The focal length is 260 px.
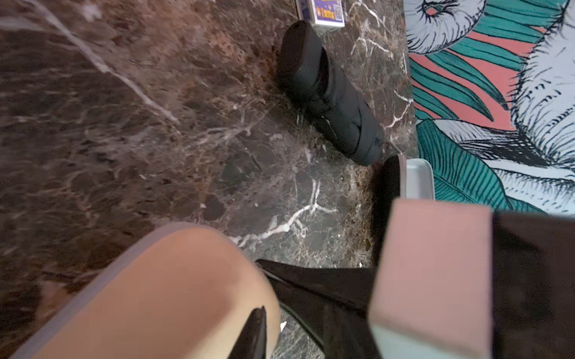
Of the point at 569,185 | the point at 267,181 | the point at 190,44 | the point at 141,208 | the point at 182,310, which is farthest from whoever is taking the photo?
the point at 569,185

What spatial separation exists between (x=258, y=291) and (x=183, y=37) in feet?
0.489

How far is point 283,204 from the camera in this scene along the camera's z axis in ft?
0.756

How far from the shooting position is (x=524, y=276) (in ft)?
0.142

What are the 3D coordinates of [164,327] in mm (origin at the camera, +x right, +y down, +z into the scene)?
(-44, 50, 96)

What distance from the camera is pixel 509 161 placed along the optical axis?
52.4 cm

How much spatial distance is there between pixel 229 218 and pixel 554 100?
2.039ft

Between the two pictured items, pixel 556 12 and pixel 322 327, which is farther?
pixel 556 12

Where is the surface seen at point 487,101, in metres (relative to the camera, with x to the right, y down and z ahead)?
(0.415, -0.152, 0.524)

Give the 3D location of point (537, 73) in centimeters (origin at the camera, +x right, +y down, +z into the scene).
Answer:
(46.7, -18.6, 46.7)

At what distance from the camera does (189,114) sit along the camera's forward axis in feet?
0.542

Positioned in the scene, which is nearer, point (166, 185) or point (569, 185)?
point (166, 185)

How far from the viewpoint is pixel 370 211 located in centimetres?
36.4

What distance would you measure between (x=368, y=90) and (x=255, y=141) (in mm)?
238

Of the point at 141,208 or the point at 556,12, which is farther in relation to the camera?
the point at 556,12

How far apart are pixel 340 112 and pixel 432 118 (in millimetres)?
471

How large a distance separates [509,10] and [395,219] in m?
0.645

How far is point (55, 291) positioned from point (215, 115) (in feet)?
0.394

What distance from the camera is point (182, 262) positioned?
106 mm

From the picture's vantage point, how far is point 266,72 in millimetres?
217

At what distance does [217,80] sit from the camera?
0.595ft

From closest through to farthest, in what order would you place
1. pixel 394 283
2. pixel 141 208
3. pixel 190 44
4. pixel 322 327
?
pixel 394 283 < pixel 322 327 < pixel 141 208 < pixel 190 44

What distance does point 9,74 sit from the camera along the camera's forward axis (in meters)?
0.107
